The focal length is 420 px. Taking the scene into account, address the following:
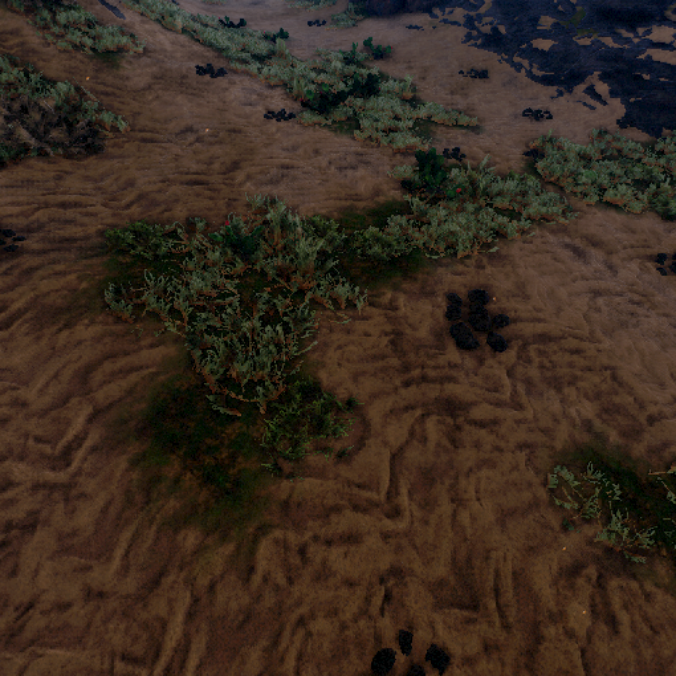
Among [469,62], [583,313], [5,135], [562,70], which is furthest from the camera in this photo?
[469,62]

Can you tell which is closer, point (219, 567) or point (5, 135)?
point (219, 567)

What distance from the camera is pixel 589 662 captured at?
6.87 ft

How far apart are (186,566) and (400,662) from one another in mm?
1162

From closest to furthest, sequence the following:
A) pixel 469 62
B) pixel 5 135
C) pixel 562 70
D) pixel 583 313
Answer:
pixel 583 313 → pixel 5 135 → pixel 562 70 → pixel 469 62

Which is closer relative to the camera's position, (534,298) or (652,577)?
(652,577)

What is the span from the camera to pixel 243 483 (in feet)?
8.36

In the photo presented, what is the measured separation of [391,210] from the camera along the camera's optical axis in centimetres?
550

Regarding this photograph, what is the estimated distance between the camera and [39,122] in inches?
210

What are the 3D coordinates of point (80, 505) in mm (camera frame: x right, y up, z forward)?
(-1421, -928, 2360)

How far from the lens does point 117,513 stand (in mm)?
2370

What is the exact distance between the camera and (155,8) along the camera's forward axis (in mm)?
9847

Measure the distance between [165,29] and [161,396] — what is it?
998cm

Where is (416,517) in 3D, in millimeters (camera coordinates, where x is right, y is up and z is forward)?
(477, -1084, 2527)

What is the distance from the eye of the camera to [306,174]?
19.6 ft

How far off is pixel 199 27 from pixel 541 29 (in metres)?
9.08

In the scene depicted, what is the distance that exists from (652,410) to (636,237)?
134 inches

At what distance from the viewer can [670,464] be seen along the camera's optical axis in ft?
9.95

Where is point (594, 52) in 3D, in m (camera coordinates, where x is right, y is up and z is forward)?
(6.32, 7.01, 10.41)

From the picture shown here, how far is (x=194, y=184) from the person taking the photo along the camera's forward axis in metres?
5.36

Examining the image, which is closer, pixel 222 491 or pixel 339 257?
pixel 222 491

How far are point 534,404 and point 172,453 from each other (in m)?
2.68

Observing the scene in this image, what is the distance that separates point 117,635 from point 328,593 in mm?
989
